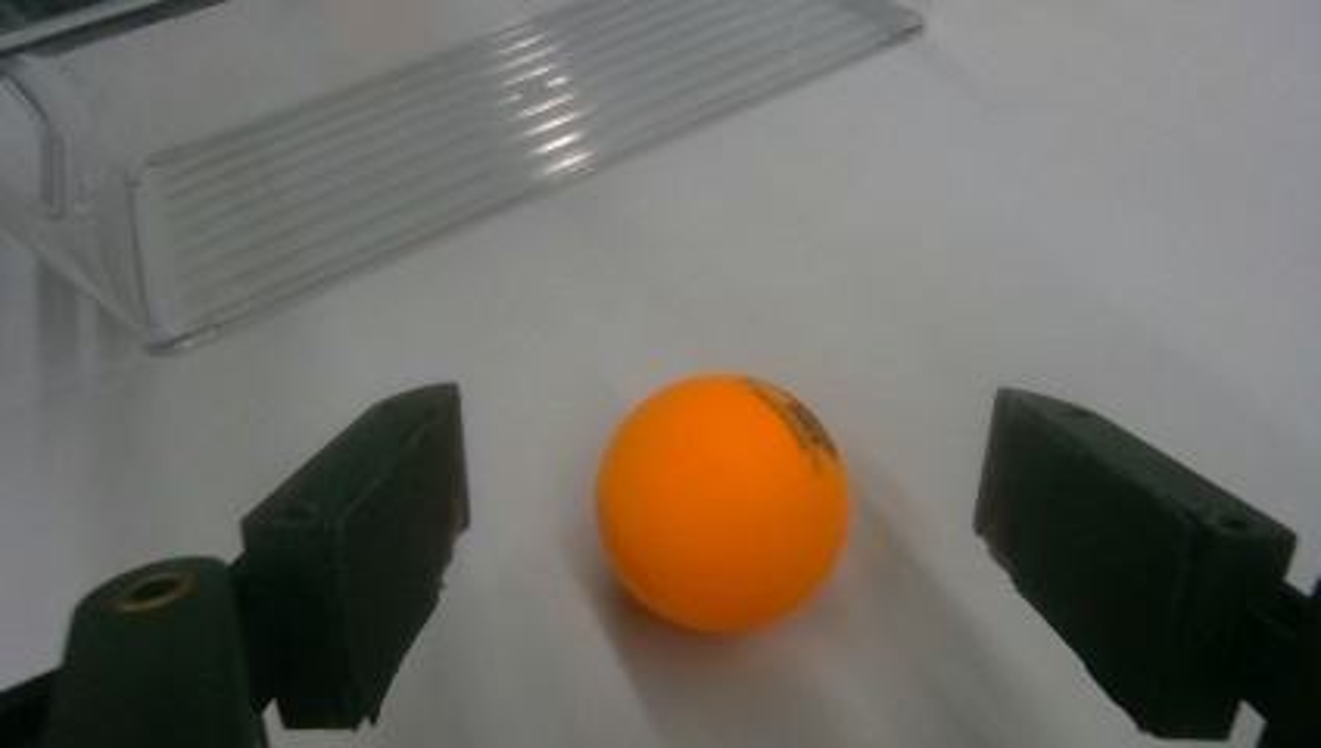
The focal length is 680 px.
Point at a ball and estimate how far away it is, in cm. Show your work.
Position in the image: (724, 503)
Edges: (663, 388), (778, 617)
Span in the image = √((778 − 663)² + (617 − 388)²) = 256 px
Actual span ≈ 3.8 cm
Distance from the camera = focal length × actual span ÷ span in the image = 680 × 3.8 ÷ 256 = 10.1 cm
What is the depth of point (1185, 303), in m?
0.152
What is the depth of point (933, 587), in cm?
12.0
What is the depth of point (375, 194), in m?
0.197
